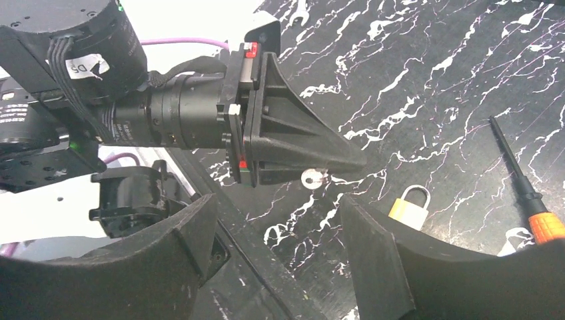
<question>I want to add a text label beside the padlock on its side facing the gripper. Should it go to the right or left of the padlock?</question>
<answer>left</answer>
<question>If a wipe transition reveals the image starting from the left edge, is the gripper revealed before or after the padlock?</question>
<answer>before</answer>
